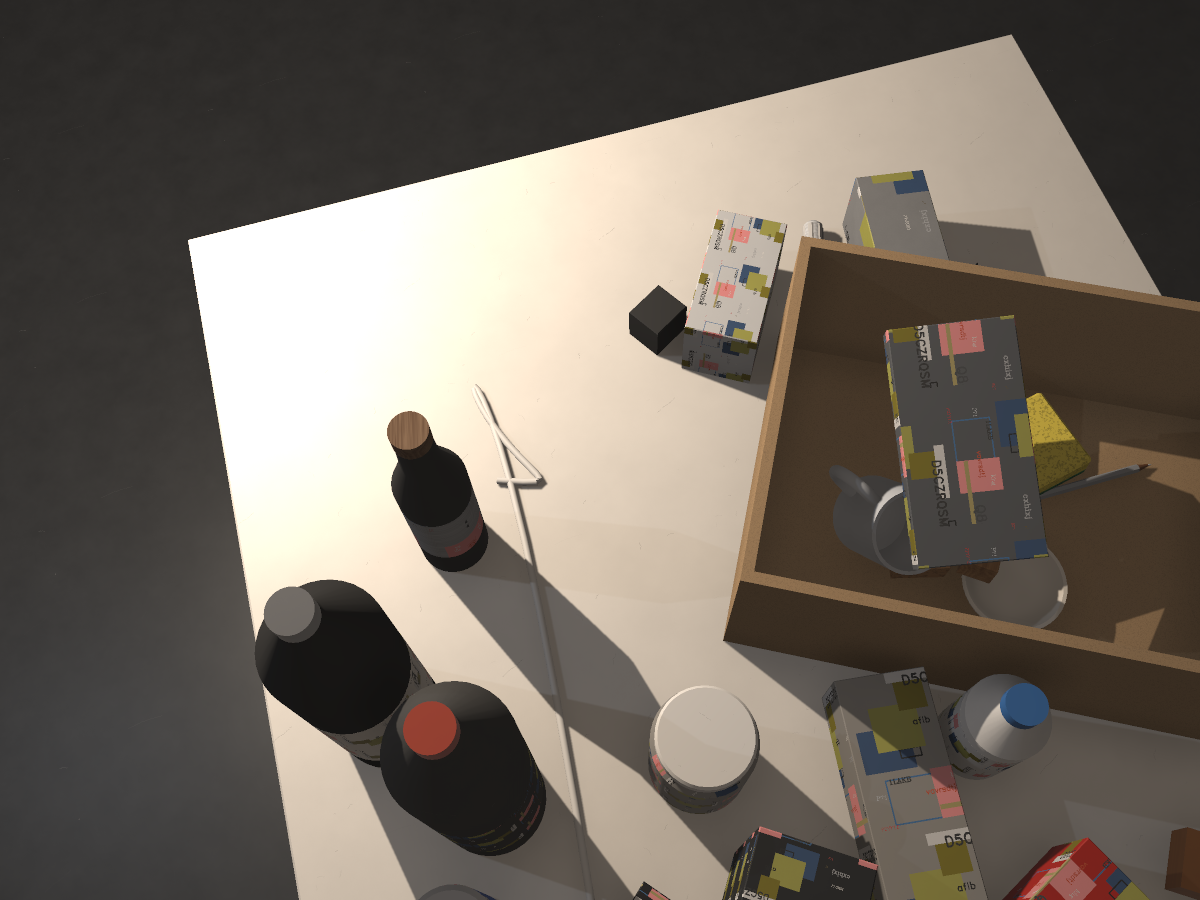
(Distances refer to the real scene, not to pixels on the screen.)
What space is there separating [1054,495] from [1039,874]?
327 mm

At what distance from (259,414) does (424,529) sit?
0.263m

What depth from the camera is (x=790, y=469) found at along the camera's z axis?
1034 mm

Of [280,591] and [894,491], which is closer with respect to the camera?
[280,591]

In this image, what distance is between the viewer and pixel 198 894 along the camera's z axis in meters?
1.561

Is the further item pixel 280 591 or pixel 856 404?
pixel 856 404

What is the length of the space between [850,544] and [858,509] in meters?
0.039

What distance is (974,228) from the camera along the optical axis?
1137 millimetres

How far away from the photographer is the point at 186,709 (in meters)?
1.664

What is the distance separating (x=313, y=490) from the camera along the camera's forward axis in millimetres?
1041

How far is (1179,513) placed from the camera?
1007 mm

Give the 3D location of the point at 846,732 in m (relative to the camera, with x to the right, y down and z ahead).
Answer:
(0.189, 0.216, 0.878)

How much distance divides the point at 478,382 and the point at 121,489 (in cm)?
97.7

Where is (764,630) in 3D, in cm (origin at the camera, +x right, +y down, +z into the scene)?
(13.2, 14.5, 92.0)

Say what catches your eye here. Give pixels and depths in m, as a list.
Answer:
- bowl [1021,592]: 0.978 m
- pencil [1094,480]: 1.014 m

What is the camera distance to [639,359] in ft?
3.566

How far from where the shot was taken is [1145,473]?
102.3 centimetres

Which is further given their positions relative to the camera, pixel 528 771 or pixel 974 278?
pixel 974 278
